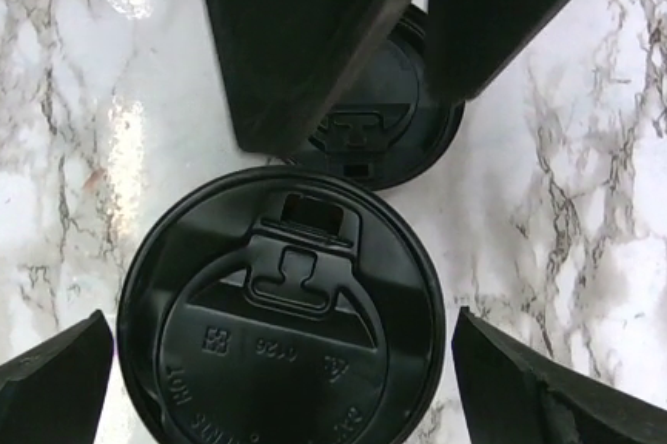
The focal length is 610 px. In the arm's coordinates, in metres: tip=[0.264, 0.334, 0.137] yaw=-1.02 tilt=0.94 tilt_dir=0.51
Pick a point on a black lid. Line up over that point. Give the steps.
Black lid: pixel (281, 309)
Going straight down, the gripper lands at: (279, 333)
Gap right in the picture ≈ 0.000 m
Gap up in the picture ≈ 0.006 m
Picture right, in the arm's axes = (cos(yaw), sin(yaw)) = (cos(-1.02), sin(-1.02)) = (0.523, -0.852)
Picture up, in the arm's axes = (-sin(yaw), cos(yaw)) = (0.852, 0.523)
Move = gap right × picture right + gap up × picture up = 0.000 × (0.523, -0.852) + 0.006 × (0.852, 0.523) = (0.005, 0.003) m
Goal = tip + move = (0.264, 0.334) + (0.005, 0.003) = (0.269, 0.337) m
Length of the move = √(0.005² + 0.003²) = 0.006 m
Already lined up (within 0.02 m)? 0.006 < 0.02, so yes
